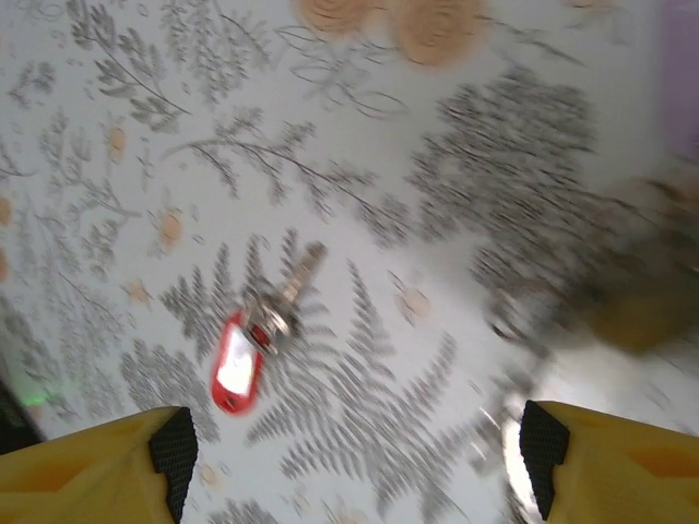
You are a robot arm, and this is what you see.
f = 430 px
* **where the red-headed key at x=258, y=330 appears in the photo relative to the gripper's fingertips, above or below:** above
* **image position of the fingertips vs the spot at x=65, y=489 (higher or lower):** higher
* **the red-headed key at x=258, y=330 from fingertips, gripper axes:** 40 mm left / 30 mm down / 81 mm forward
